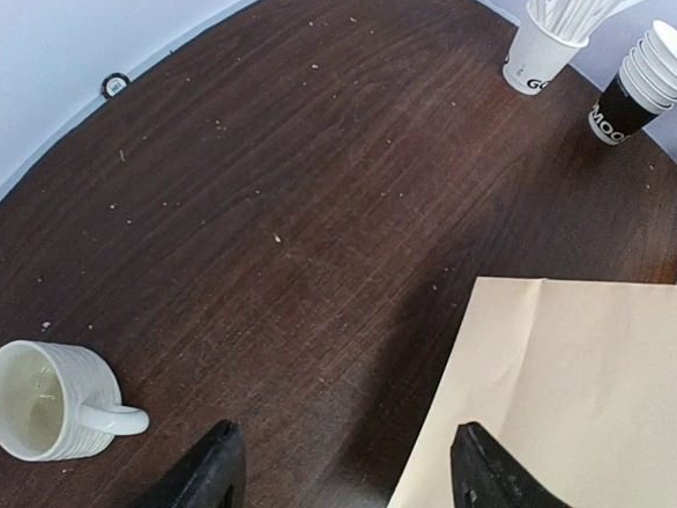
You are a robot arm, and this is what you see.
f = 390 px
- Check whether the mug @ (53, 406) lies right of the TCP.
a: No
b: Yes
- a: No
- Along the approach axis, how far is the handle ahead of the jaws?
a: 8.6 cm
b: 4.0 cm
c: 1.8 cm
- a: 8.6 cm
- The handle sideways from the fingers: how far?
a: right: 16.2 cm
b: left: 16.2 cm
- b: left: 16.2 cm
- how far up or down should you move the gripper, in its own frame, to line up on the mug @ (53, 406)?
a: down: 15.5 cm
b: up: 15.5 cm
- a: down: 15.5 cm
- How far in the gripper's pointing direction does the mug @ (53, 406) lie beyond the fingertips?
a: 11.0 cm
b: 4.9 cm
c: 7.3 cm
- a: 11.0 cm
